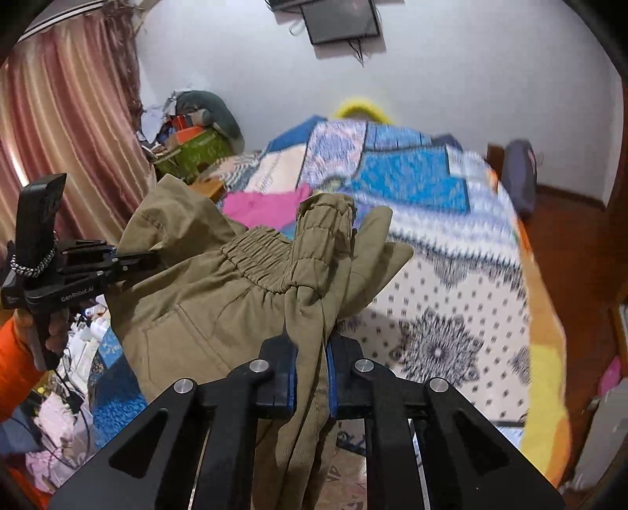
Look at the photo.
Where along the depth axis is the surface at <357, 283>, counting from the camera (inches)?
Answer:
4.6 in
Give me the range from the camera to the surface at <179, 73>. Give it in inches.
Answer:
50.8 in
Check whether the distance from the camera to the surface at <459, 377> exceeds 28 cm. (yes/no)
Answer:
no
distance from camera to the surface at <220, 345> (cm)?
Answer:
14.9 cm
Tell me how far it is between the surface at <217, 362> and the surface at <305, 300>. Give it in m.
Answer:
0.078 m
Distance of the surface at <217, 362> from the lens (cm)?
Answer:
13.9 cm
